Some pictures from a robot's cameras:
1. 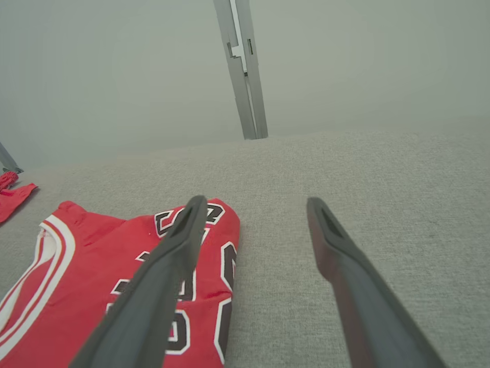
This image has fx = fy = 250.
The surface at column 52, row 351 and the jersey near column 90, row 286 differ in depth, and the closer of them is the surface at column 52, row 351.
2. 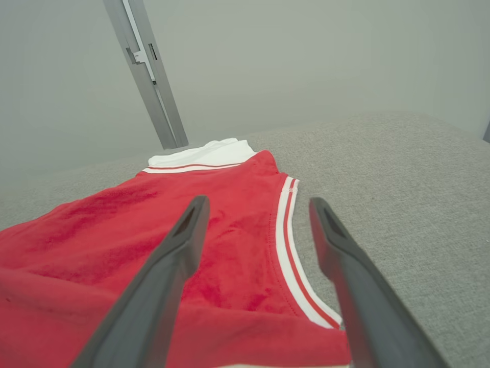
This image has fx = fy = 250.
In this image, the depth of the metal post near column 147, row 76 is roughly 620 millimetres.
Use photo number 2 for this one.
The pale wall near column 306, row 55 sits 615 millimetres from the camera.
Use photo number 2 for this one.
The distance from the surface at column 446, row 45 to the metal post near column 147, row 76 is 765 millimetres.
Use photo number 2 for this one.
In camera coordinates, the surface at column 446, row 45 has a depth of 620 millimetres.
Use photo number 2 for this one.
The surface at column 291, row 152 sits 331 millimetres from the camera.
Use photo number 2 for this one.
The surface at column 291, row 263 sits 192 millimetres from the camera.
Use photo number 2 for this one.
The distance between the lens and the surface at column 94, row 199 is 275 millimetres.
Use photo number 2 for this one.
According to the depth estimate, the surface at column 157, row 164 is 360 millimetres from the camera.
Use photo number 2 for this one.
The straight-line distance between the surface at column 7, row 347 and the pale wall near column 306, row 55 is 694 millimetres.
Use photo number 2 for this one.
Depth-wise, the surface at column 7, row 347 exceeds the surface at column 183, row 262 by 80 millimetres.
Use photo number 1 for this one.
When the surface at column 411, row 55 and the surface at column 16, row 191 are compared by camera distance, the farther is the surface at column 411, row 55.
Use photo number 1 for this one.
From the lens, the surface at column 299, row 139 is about 419 millimetres away.
